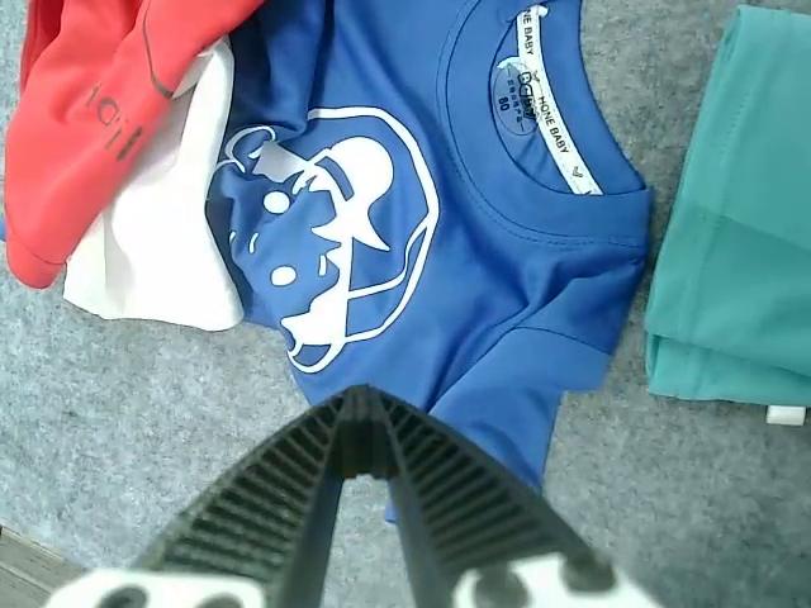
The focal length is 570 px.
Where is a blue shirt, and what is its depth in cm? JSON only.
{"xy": [398, 221], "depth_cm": 25.7}
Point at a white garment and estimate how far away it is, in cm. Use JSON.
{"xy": [147, 262], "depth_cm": 27.1}
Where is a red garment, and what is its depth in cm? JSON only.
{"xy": [105, 62], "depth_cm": 26.3}
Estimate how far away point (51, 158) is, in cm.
25.4
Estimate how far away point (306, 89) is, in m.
0.267
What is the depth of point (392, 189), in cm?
26.2
